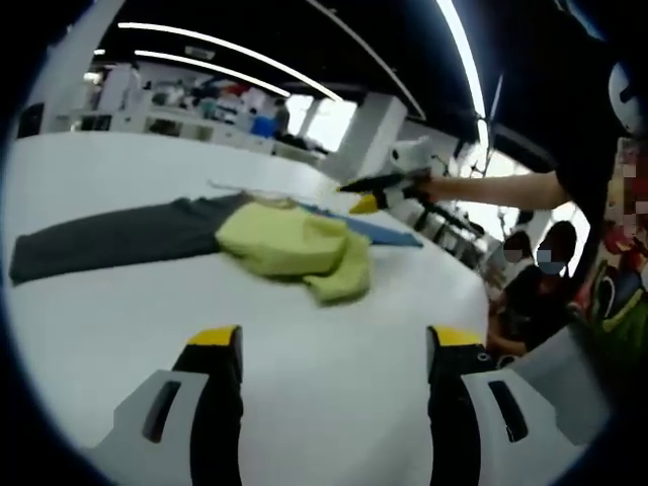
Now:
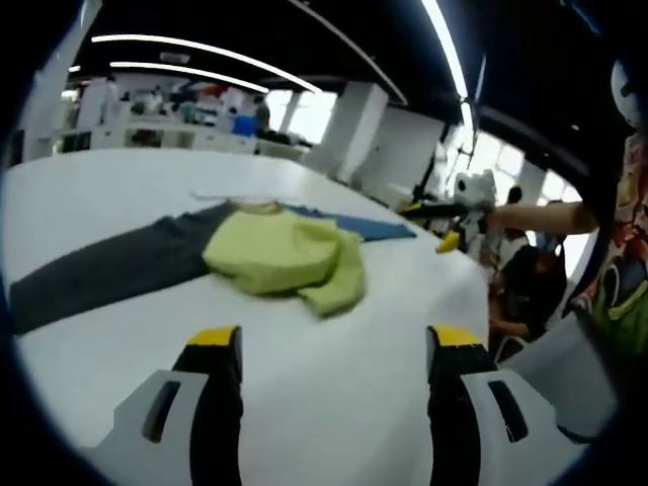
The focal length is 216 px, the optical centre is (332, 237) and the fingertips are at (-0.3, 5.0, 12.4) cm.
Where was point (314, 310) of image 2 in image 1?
[318, 296]
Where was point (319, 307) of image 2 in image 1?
[322, 294]
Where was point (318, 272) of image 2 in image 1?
[324, 264]
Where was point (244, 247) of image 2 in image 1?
[256, 233]
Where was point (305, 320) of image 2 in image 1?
[309, 306]
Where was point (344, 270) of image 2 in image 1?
[349, 264]
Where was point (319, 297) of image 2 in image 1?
[323, 285]
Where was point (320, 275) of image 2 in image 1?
[326, 267]
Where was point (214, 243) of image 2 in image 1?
[227, 226]
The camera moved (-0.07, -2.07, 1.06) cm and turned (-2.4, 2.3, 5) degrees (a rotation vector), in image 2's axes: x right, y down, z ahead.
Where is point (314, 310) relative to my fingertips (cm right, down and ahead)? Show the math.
In image 1: (318, 296)
Lens distortion: small
Corrected for the turn = (318, 296) rotated by (2.4, -2.3, -5) degrees = (314, 288)
Disparity in y = 288 - 310 = -22 px
Pixels from centre = 288 - 237 = 51 px
Depth = (focal length * move down - pixels from centre * move ahead) / disparity = (216 * (-2.07) - 51 * 1.06) / (-22) = (-447.12 - 54.06) / (-22) = -501.18 / (-22) = 22.8 cm
Right of the camera: about -2.0 cm
Down from the camera: about 8.1 cm
Offset = (right, down, depth) - fingertips = (-2.0, 8.1, 22.8) - (-0.3, 5.0, 12.4) = (-1.7, 3.1, 10.4) cm
Would closing now pinch that exact spot? no
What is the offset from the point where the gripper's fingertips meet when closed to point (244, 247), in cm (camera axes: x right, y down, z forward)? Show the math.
In image 1: (256, 233)
Lens distortion: small
Corrected for the turn = (256, 233) rotated by (2.4, -2.3, -5) degrees = (246, 231)
Disparity in y = 231 - 247 = -16 px
Pixels from centre = 231 - 237 = -6 px
Depth = (focal length * move down - pixels from centre * move ahead) / disparity = (216 * (-2.07) - (-6) * 1.06) / (-16) = (-447.12 - (-6.36)) / (-16) = -440.76 / (-16) = 27.5 cm
Right of the camera: about -12.0 cm
Down from the camera: about 1.4 cm
Offset = (right, down, depth) - fingertips = (-12.0, 1.4, 27.5) - (-0.3, 5.0, 12.4) = (-11.7, -3.6, 15.1) cm
Would closing now pinch that exact spot? no
